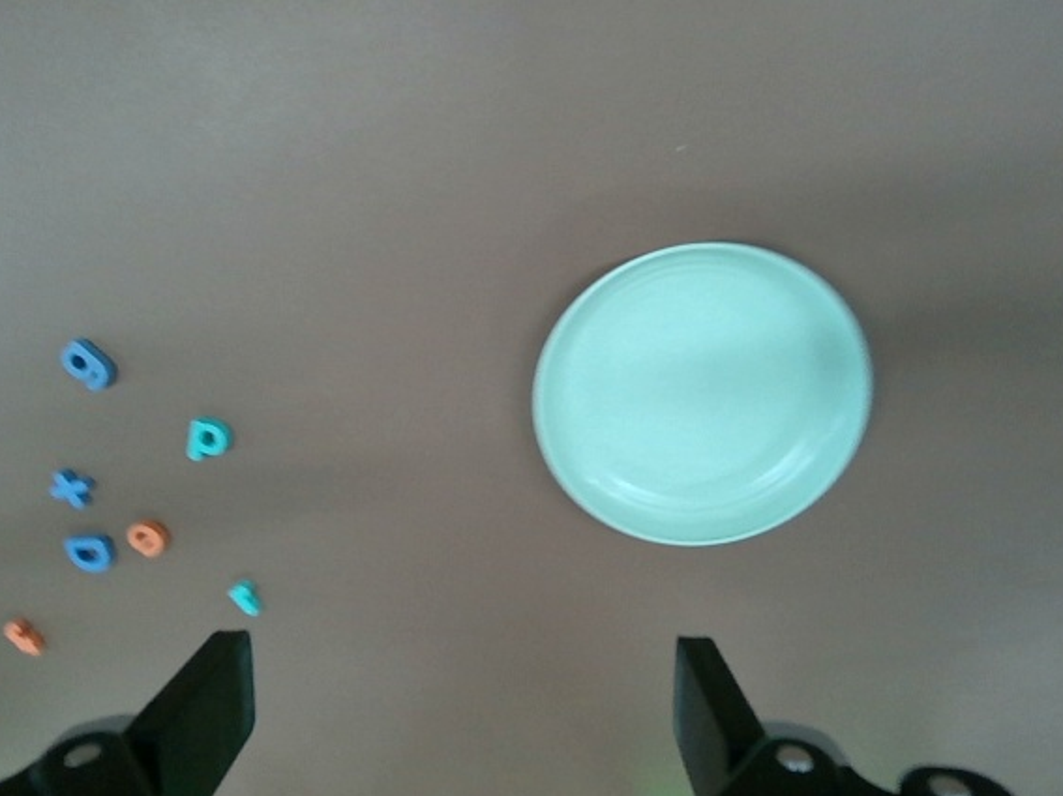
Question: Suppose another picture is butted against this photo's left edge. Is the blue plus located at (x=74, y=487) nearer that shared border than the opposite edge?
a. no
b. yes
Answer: b

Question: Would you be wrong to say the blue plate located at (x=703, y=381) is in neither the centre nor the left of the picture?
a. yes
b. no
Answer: b

